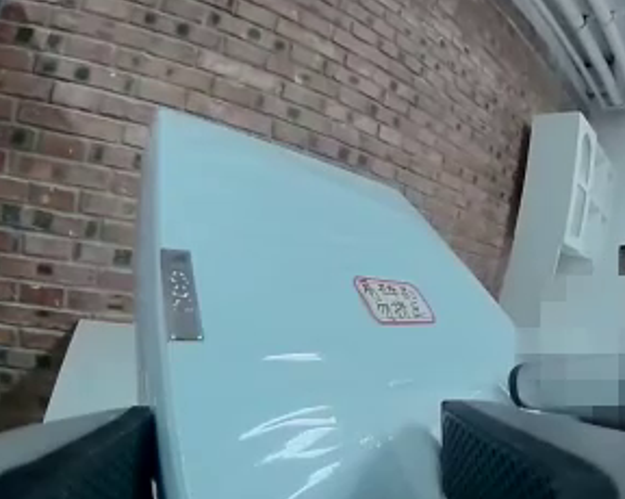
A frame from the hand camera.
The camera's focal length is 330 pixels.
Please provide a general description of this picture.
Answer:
A glossy light blue object bearing a metallic plate and a small label stands between two dark gripper fingers, with a brick wall and white furniture in the background.
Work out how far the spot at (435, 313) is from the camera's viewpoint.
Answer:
13.5 cm
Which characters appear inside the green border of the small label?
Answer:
The border of the label is red rather than green, and it encloses what appear to be Chinese characters.
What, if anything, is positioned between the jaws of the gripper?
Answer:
A glossy light blue, panel-like object.
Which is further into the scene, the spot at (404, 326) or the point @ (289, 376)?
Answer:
the spot at (404, 326)
